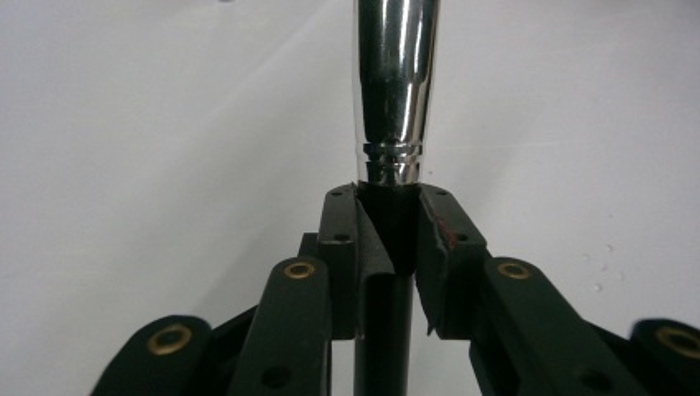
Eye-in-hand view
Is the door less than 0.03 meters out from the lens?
This photo doesn't show any door.
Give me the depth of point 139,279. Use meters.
0.164 meters
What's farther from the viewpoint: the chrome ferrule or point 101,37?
Point 101,37
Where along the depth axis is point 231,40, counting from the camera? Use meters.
0.210 meters
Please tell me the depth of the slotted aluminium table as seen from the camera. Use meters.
I can't see the slotted aluminium table here.
